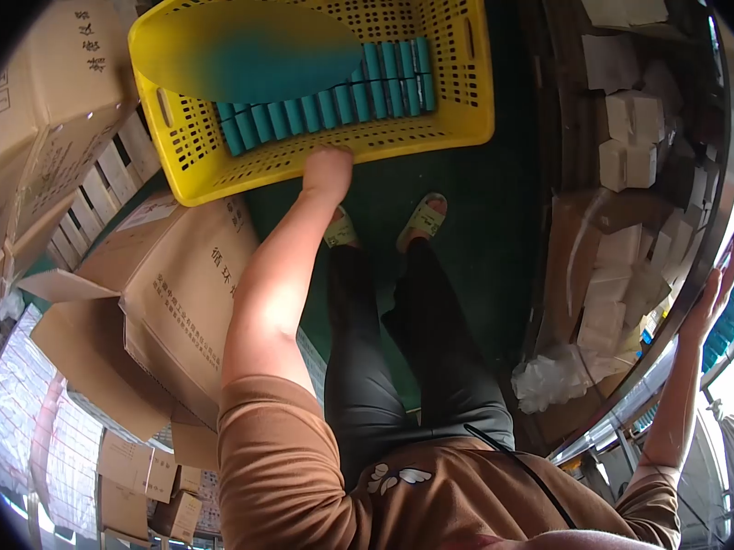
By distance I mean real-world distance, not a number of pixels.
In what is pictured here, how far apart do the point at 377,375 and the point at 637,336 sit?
0.859 m

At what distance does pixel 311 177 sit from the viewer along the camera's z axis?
1.257 ft

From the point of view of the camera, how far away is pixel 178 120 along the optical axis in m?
0.396

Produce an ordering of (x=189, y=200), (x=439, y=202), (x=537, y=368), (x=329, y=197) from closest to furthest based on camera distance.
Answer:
(x=329, y=197), (x=189, y=200), (x=439, y=202), (x=537, y=368)

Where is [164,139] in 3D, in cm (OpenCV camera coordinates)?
(-36.0, -24.1, 36.1)

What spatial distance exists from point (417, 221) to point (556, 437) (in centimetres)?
139.0

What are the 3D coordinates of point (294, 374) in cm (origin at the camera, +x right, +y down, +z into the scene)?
(-6.2, 8.4, 22.5)

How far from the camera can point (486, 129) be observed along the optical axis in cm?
41.5

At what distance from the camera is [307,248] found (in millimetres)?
329

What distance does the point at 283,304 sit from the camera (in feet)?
0.900

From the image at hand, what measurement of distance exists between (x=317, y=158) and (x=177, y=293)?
0.338m

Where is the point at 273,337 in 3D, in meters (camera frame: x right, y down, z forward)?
(-0.085, 0.056, 0.243)

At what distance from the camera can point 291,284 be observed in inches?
11.43

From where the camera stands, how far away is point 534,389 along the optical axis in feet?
3.495

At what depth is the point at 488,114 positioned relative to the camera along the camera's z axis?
1.317ft

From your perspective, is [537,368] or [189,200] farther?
[537,368]

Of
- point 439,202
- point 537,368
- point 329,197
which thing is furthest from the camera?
point 537,368

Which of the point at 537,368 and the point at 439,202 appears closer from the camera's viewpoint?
the point at 439,202

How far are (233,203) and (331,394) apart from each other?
0.564m

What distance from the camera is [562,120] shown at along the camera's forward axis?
19.42 inches

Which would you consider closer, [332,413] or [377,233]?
[332,413]

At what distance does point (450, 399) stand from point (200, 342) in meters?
0.496

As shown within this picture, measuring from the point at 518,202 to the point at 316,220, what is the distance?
103.3 centimetres
